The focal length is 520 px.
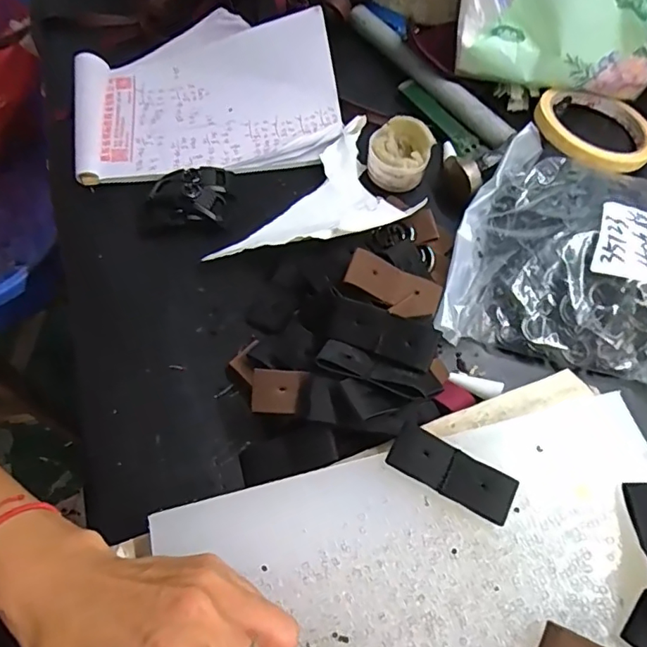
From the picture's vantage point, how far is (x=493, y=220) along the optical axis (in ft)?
1.251

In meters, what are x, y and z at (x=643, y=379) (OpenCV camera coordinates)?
(0.199, 0.035, 0.335)

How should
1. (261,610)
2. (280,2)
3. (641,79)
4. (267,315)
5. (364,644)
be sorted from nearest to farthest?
(261,610)
(364,644)
(267,315)
(641,79)
(280,2)

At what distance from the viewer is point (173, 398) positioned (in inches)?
13.29

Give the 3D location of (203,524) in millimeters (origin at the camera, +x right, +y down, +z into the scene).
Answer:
(-61, 102, 261)

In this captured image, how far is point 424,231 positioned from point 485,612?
23.6cm

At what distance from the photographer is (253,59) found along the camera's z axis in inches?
17.72

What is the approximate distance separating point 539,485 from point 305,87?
0.348m

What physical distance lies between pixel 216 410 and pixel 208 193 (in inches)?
6.60

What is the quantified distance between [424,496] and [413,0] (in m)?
0.442

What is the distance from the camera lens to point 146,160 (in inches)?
16.65

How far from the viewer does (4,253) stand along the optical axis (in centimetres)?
70.7

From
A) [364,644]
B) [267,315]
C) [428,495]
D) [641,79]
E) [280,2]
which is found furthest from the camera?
[280,2]

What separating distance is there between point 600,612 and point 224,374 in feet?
0.784

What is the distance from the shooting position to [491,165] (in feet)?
1.300

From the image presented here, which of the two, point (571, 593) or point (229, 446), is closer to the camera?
point (571, 593)

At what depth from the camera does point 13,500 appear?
25.1cm

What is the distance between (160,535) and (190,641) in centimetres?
7.8

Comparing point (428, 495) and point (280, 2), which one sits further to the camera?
point (280, 2)

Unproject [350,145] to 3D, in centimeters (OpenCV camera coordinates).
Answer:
(2.1, -14.0, 41.7)

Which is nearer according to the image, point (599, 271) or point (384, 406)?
point (384, 406)

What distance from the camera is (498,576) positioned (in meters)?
0.250

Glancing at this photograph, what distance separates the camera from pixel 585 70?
413 mm
